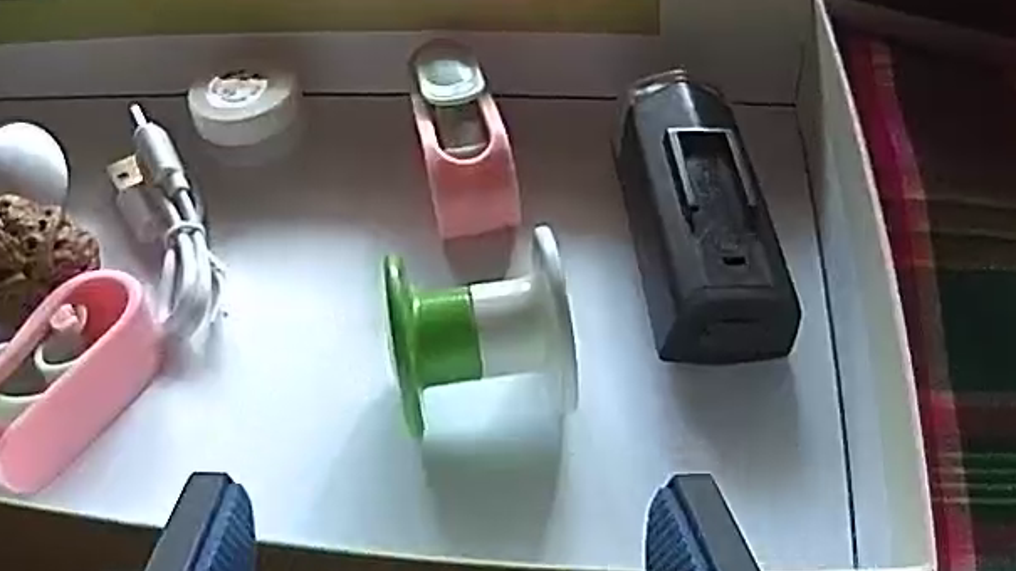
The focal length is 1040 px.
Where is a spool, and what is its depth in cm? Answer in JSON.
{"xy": [499, 330], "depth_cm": 17.4}
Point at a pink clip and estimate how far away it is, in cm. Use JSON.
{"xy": [61, 420], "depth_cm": 18.5}
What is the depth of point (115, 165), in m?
0.244
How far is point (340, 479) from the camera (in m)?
0.184
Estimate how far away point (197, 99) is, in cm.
23.8
